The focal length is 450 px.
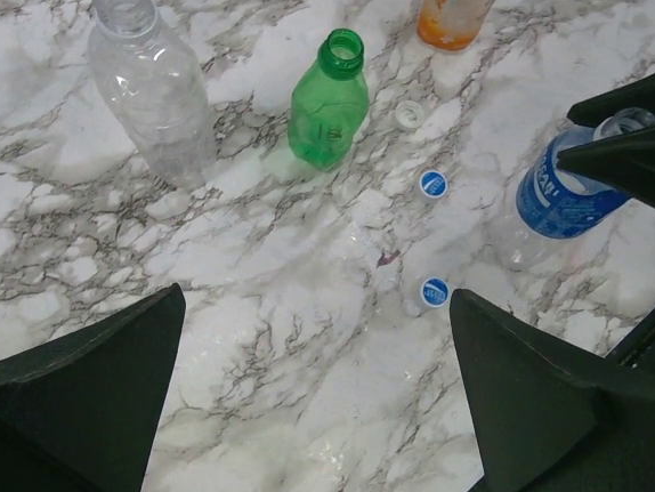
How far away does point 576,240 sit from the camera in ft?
1.511

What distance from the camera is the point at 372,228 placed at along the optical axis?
0.433 meters

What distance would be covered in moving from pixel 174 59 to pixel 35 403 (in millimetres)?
235

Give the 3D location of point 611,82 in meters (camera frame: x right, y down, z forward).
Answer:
(0.332, -0.191, 0.509)

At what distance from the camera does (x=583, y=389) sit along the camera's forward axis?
70 mm

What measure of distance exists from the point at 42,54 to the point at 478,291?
478 mm

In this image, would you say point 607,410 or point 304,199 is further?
point 304,199

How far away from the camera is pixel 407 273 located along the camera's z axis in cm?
42.9

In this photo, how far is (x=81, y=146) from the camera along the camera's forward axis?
1.355 ft

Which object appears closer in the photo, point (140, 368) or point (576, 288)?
point (140, 368)

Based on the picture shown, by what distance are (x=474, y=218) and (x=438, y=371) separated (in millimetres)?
156

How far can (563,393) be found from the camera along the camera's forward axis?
0.249 feet

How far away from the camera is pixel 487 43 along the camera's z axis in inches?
19.56

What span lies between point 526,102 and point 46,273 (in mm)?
508

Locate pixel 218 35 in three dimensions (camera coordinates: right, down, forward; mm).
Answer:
(-111, -215, 455)

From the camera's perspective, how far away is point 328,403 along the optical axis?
39.5 centimetres
